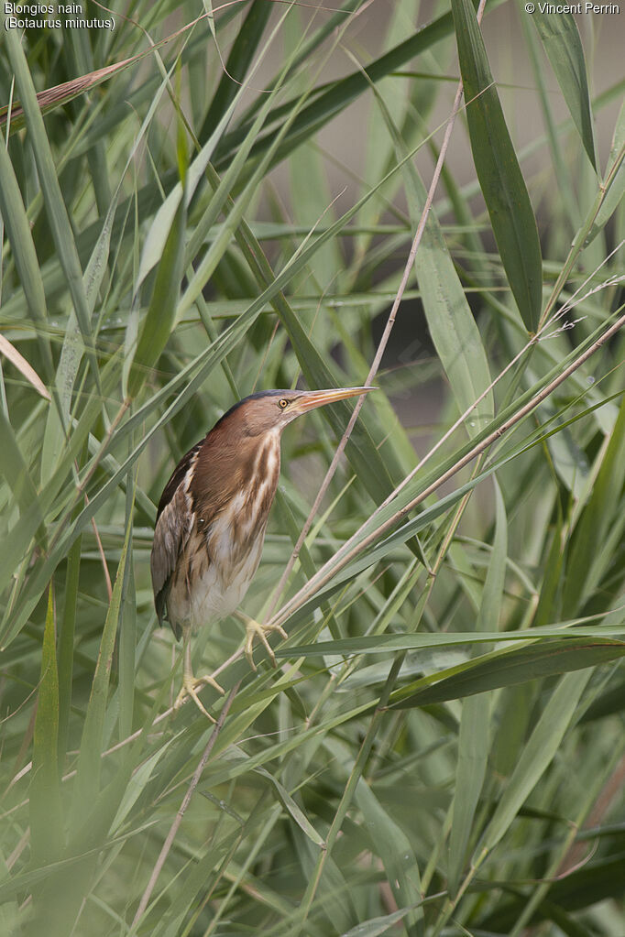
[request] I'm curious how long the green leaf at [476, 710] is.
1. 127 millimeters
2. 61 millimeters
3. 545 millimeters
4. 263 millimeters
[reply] 4
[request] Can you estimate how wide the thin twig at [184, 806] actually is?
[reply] 4 millimeters.
